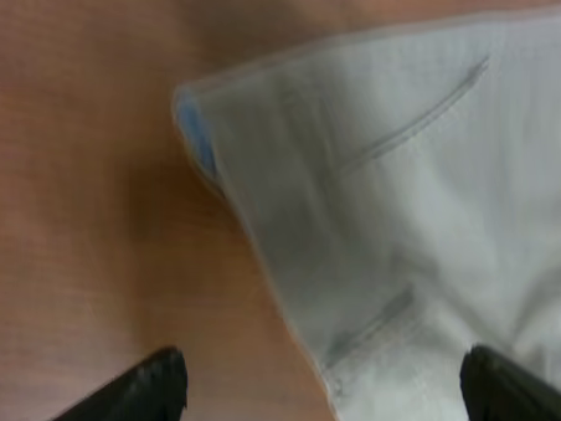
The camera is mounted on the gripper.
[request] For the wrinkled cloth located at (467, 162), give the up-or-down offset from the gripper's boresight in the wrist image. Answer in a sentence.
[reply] In the wrist camera image, the vertical offset of the wrinkled cloth from the gripper's pointing line is 0.3 cm up.
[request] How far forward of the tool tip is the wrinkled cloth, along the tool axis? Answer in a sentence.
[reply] The forward offset of the wrinkled cloth from the gripper's fingertips along the tool axis is 15.1 cm.
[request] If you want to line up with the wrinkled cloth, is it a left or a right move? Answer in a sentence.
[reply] With the gripper as reference, the wrinkled cloth sits to the right.
